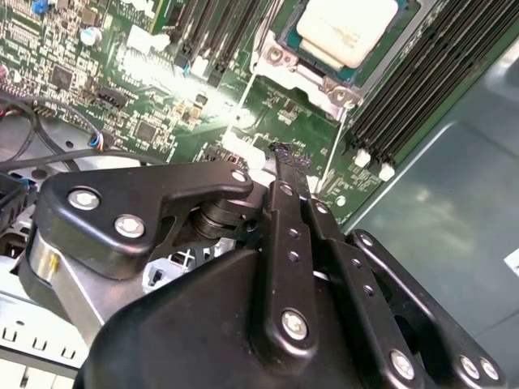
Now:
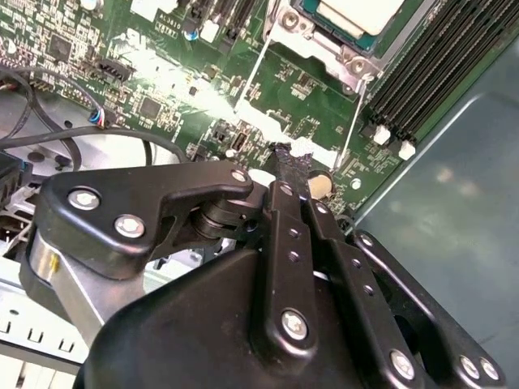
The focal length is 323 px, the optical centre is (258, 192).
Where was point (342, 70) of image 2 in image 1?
[324, 99]
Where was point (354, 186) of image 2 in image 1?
[339, 203]
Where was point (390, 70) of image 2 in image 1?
[370, 98]
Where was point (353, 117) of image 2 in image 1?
[334, 141]
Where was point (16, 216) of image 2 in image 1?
[21, 233]
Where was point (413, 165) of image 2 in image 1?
[393, 185]
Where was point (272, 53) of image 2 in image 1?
[260, 82]
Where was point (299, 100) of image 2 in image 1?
[285, 125]
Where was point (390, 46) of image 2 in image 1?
[369, 76]
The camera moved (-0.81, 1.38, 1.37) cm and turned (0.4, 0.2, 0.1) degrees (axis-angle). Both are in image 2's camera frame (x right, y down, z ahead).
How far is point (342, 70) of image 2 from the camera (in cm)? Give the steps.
Match in image 1: (324, 99)
Lens distortion: small
Corrected for the turn = (324, 99) rotated by (-0.4, -0.2, -0.1) degrees = (323, 101)
Disparity in y = 101 − 70 = 31 px
Pixels from centre = 101 − 192 = -91 px
Depth = (focal length × move down − pixels from centre × move ahead) ÷ disparity = (323 × 1.38 − (-91) × 1.37) ÷ 31 = (445.74 − (-124.67)) ÷ 31 = 570.41 ÷ 31 = 18.4 cm
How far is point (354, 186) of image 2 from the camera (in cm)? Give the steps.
Match in image 1: (339, 203)
Lens distortion: small
Corrected for the turn = (339, 203) rotated by (-0.4, -0.2, -0.1) degrees = (338, 205)
Disparity in y = 205 − 186 = 19 px
Pixels from centre = 205 − 192 = 13 px
Depth = (focal length × move down − pixels from centre × move ahead) ÷ disparity = (323 × 1.38 − 13 × 1.37) ÷ 19 = (445.74 − 17.81) ÷ 19 = 427.93 ÷ 19 = 22.5 cm
